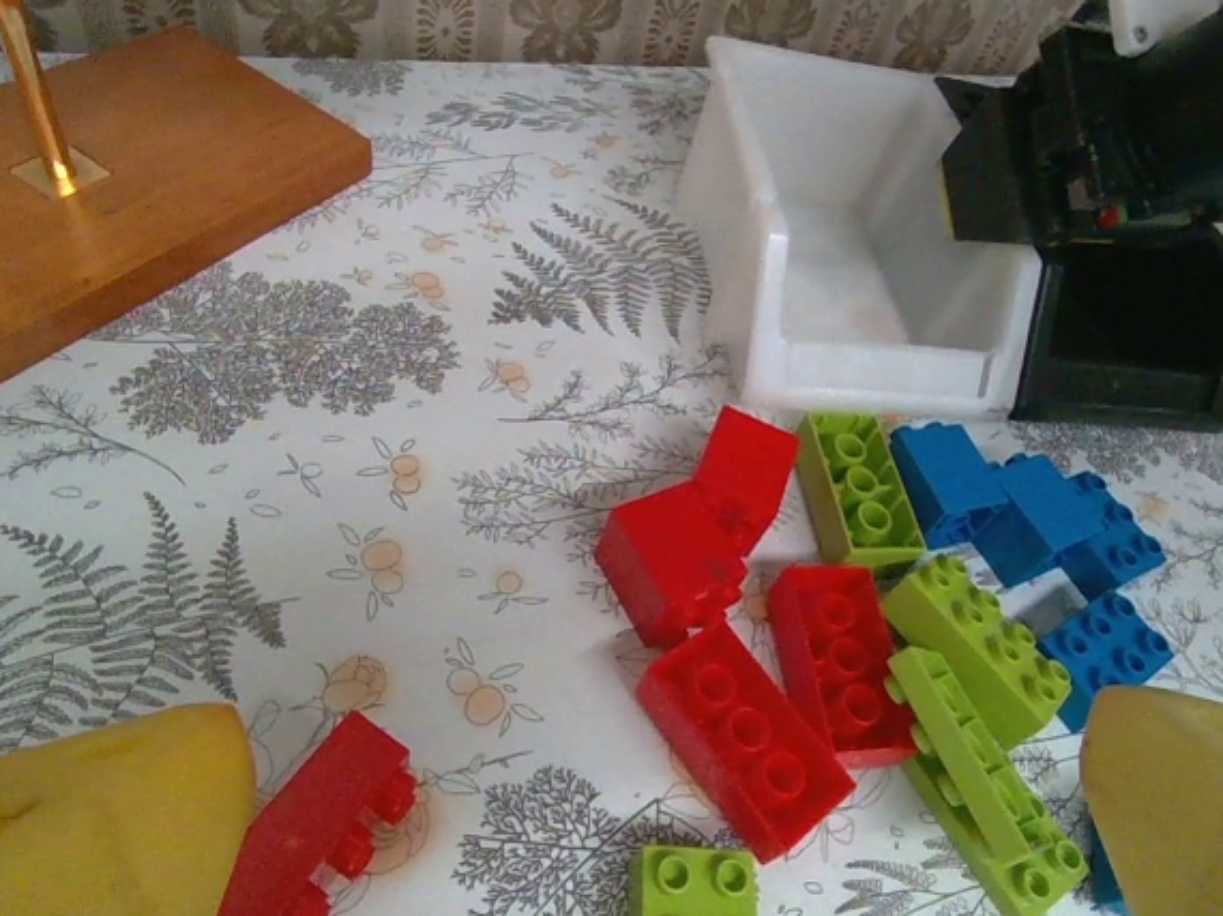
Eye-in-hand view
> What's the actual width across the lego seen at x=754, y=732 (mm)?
Somewhere near 36 mm.
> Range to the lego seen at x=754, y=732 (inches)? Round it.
I'd estimate 10 in.
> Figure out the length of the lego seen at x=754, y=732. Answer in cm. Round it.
My estimate is 6 cm.
